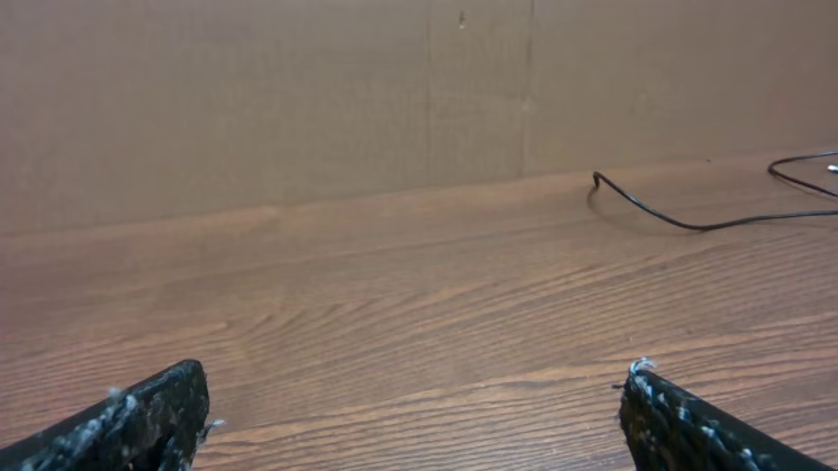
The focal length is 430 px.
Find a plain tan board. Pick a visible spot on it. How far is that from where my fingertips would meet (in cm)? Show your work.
Where the fingertips would meet: at (416, 386), depth ≈ 9.5 cm
Plain tan board: at (478, 34), depth ≈ 56.6 cm
Forward = object depth − fingertip depth = 56.6 − 9.5 = 47.1 cm
Right of the fingertips ≈ 7.8 cm
Down from the fingertips ≈ -30.3 cm
Straight-line distance = √(forward² + right² + down²) = √(47.1² + 7.8² + (-30.3)²) = 56.5 cm
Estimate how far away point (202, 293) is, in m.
0.424
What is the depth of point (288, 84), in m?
0.542
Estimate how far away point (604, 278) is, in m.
0.424
